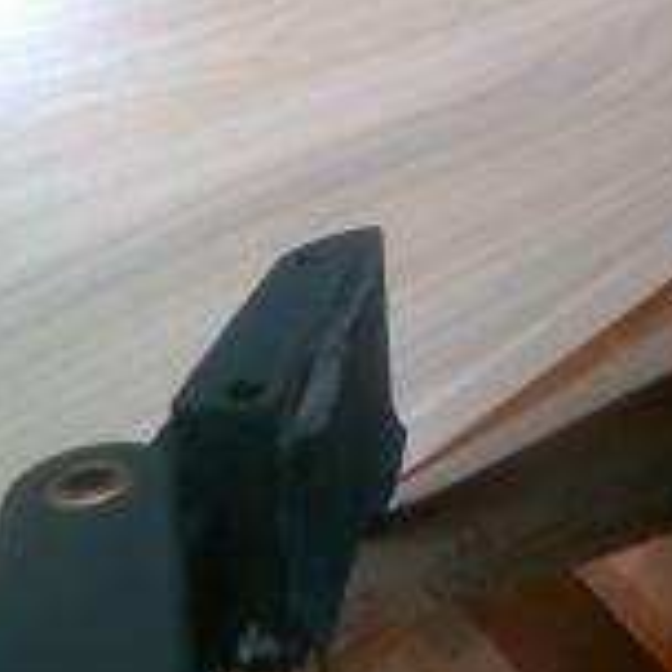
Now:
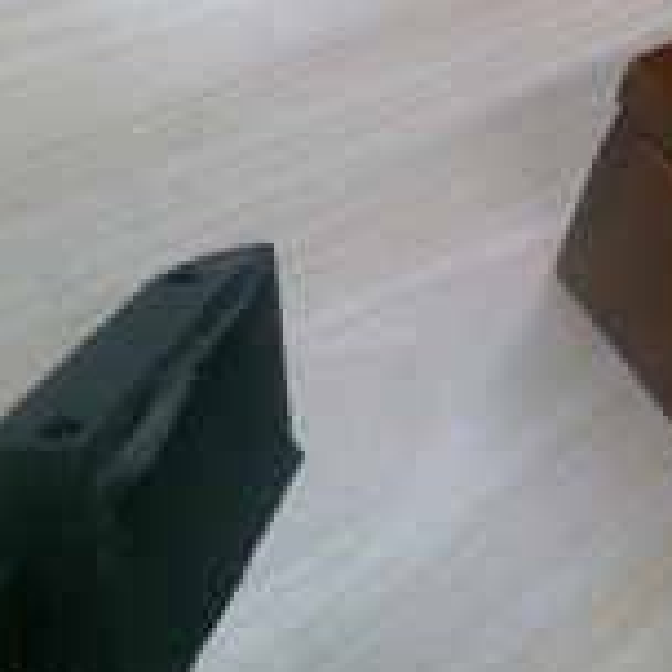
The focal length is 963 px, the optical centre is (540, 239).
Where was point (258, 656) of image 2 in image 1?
out of view
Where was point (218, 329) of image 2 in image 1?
on the gripper
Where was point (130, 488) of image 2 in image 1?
on the gripper
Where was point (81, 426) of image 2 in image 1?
on the gripper
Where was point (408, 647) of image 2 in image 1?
out of view
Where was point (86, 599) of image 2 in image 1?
on the gripper
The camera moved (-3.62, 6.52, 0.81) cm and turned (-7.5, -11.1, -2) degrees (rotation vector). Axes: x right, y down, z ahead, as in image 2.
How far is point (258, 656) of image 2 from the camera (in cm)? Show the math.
Same point in image 1: out of view, so can't triangulate
Depth by eye ≈ 15.1 cm
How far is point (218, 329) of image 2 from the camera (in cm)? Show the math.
Same point in image 1: it moves with the camera, so can't triangulate
Depth by eye ≈ 7.7 cm
